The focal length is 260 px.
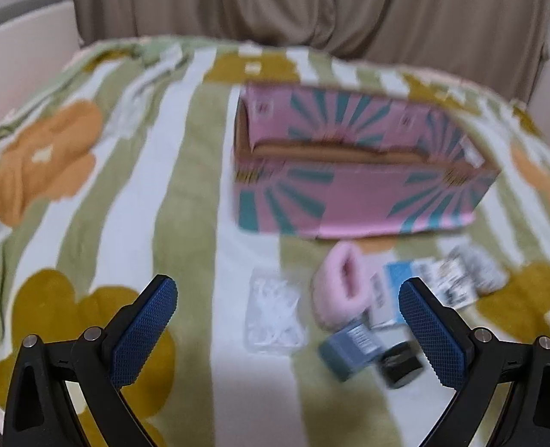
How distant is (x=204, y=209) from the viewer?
0.971ft

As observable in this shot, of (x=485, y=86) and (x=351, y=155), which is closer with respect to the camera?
(x=351, y=155)

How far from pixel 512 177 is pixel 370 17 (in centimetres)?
69.9

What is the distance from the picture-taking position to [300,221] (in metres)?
0.273

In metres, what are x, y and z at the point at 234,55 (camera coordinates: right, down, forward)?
(-0.125, -0.484, 0.653)

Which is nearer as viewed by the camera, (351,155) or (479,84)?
(351,155)

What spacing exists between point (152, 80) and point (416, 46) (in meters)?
0.994

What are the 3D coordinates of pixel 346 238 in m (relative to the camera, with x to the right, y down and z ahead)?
(0.081, 0.017, 0.294)

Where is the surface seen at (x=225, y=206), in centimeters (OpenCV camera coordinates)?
(-5.8, -1.9, 30.4)

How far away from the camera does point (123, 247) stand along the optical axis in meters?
0.259

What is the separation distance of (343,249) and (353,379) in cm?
12.2

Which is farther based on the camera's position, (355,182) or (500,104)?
(500,104)

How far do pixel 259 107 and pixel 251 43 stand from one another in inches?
25.57

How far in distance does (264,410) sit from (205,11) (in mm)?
1084

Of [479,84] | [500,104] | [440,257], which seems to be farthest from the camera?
[479,84]

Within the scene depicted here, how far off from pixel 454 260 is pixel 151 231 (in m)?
0.351

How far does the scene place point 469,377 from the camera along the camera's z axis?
4.8cm

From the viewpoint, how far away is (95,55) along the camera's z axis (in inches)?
17.33

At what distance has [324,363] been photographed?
20.8 centimetres

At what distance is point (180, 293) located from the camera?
0.239 metres

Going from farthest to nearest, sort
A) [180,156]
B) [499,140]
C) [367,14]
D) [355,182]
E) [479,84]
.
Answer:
1. [479,84]
2. [367,14]
3. [499,140]
4. [180,156]
5. [355,182]

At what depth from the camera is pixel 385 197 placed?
0.251 meters

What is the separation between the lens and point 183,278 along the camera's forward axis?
248mm
